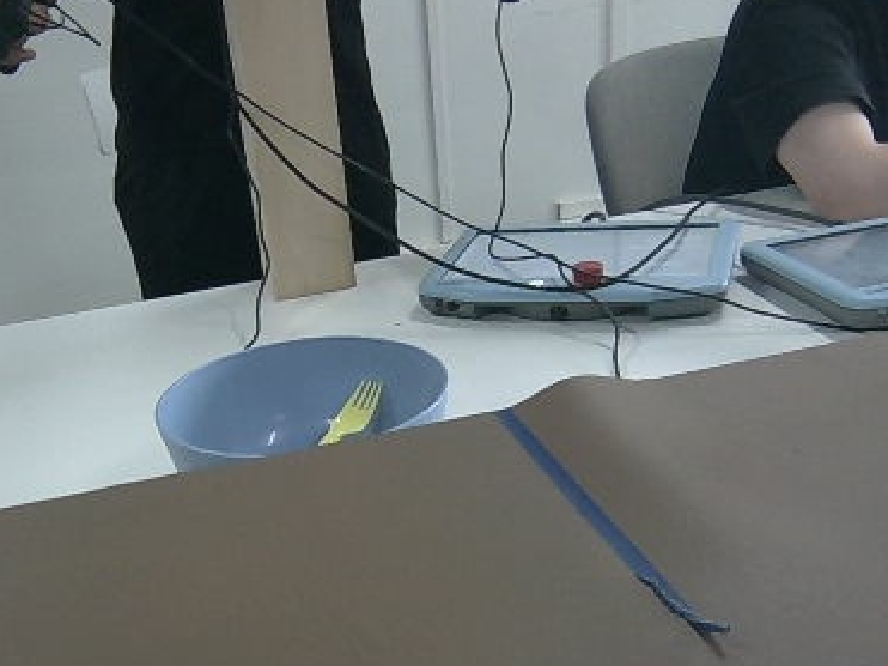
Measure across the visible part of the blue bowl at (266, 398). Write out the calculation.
Physical span ~ 19.4 cm
Edges: (156, 425), (442, 363)
Apparent span = sqrt((442 - 156)**2 + (425 - 363)**2) = 293 px
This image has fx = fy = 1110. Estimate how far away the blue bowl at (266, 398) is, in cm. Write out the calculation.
Depth = focal length * physical span / apparent span = 1110 * 19.4 / 293 = 73.5 cm
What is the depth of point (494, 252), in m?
1.15
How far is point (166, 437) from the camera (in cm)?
68.9
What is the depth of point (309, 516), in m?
0.57
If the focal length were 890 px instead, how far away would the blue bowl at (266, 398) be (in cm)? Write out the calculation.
Depth = focal length * physical span / apparent span = 890 * 19.4 / 293 = 58.9 cm
